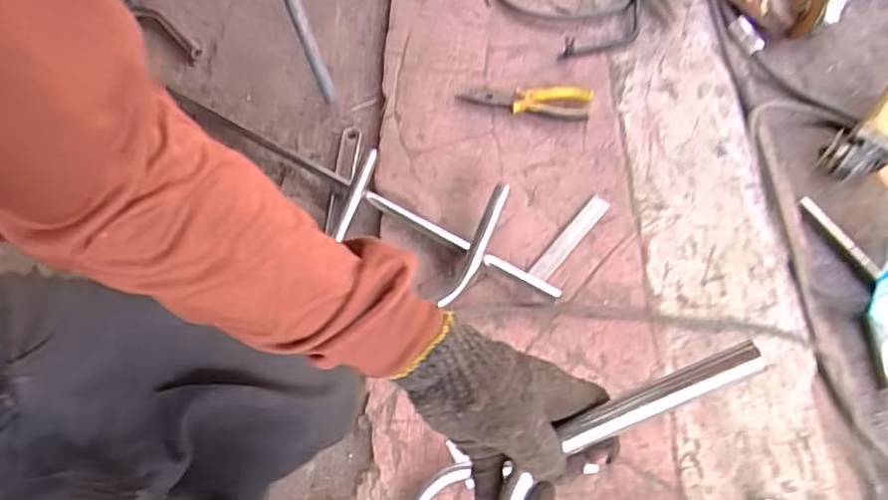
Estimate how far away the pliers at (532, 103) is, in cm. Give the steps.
Edges: (455, 96), (593, 96)
Physical size across the view ≈ 19.9 cm
Size in the image = 593 - 455 = 138 px
Focal length ≈ 650 px
Distance = focal length × physical size / size in the image = 650 × 19.9 / 138 = 93.7 cm
